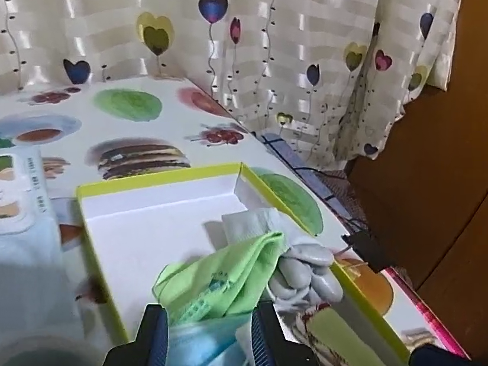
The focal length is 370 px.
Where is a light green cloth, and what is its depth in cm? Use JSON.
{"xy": [225, 282], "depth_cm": 19.6}
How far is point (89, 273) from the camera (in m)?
0.246
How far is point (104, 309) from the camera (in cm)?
22.8
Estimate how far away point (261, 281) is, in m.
0.207
